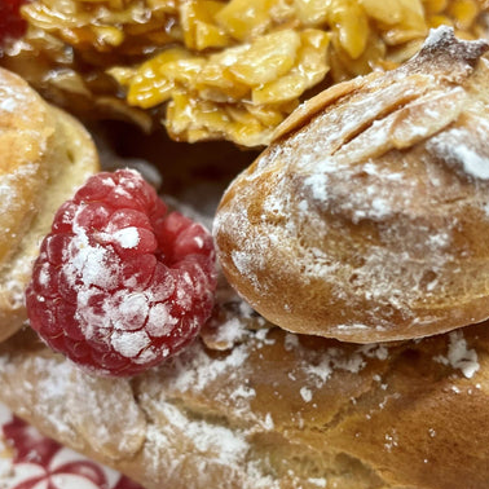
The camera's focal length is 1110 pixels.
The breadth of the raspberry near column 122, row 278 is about 0.8 inches.
